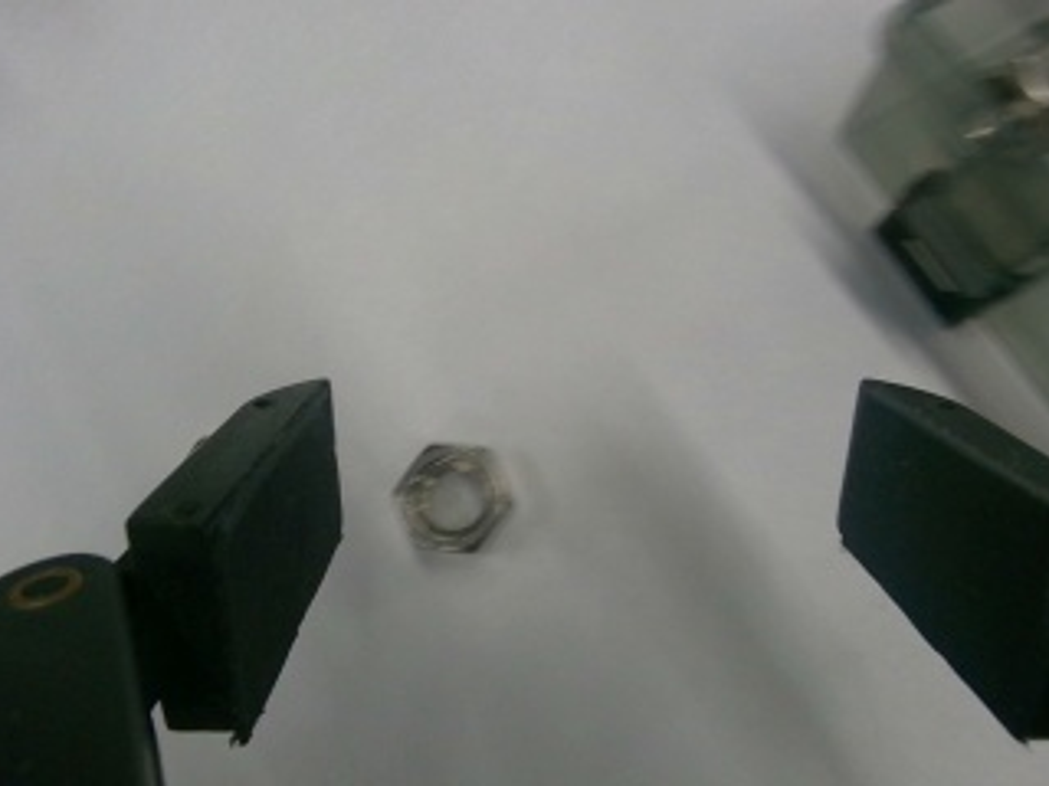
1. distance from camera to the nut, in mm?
149mm.
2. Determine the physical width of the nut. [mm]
23mm.
